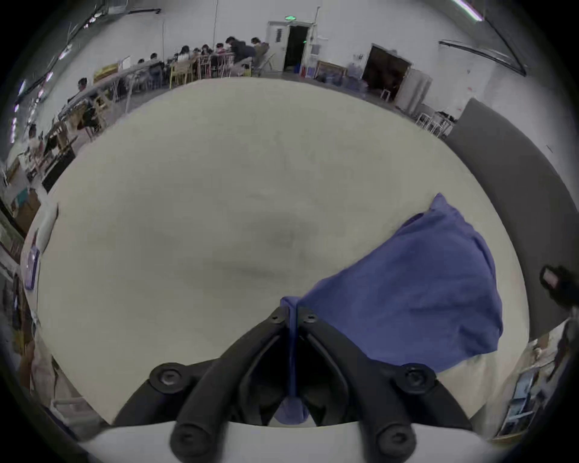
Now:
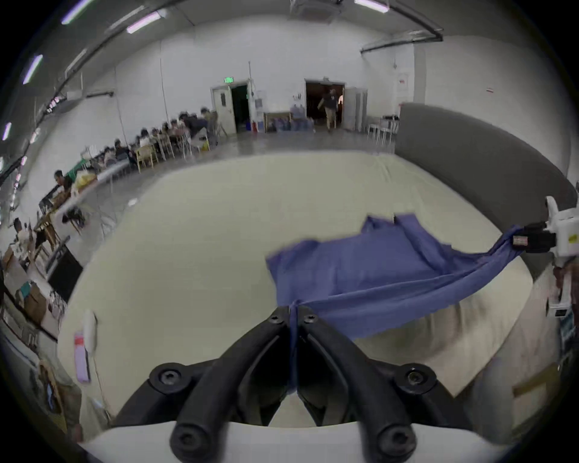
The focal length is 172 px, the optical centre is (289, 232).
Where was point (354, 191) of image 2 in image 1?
[409, 153]
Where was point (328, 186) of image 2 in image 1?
[382, 134]
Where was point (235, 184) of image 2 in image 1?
[269, 95]
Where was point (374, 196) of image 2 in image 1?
[429, 168]
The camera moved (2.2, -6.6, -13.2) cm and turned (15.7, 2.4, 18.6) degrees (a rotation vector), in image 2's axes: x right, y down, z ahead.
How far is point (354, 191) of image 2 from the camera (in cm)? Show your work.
Same point in image 1: (409, 153)
Lens distortion: too large to triangulate
Depth ≈ 60.6 cm
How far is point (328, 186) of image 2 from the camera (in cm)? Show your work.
Same point in image 1: (382, 134)
Lens distortion: too large to triangulate
Depth ≈ 63.8 cm
